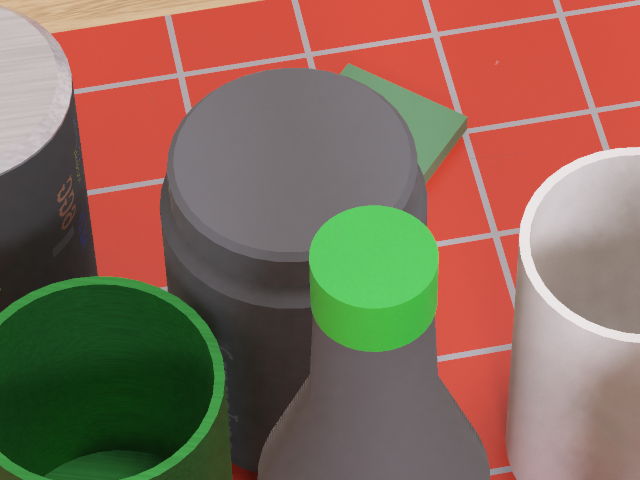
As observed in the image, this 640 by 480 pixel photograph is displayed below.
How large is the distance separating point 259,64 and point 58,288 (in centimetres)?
19.8

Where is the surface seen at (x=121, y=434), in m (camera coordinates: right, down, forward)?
(-0.062, 0.061, 0.874)

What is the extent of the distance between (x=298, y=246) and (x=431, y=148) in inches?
6.79

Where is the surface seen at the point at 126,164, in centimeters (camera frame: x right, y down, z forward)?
(-6.7, -2.6, 95.8)

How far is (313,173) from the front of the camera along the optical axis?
2.638ft

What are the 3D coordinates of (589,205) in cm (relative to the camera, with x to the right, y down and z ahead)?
(8.1, -1.0, 83.7)

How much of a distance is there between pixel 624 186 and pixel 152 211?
185 millimetres

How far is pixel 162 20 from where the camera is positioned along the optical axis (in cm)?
99.8

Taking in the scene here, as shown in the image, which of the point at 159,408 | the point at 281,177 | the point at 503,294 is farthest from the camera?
the point at 503,294

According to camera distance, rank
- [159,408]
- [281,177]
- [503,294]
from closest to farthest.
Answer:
[281,177] < [159,408] < [503,294]

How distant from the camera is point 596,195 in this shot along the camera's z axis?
32.86 inches

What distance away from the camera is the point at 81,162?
0.87m

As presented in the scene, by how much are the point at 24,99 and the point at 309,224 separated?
0.10 m

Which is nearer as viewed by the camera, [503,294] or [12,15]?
[12,15]

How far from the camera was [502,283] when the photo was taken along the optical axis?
92.4 centimetres

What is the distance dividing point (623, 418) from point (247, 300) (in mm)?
115

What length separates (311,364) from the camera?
672 millimetres

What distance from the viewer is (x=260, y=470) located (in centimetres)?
71.4

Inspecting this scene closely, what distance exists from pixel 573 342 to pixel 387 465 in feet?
0.42

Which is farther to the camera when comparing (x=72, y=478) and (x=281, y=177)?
(x=72, y=478)

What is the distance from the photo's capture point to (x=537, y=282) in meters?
0.79

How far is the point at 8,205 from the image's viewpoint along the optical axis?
0.83m
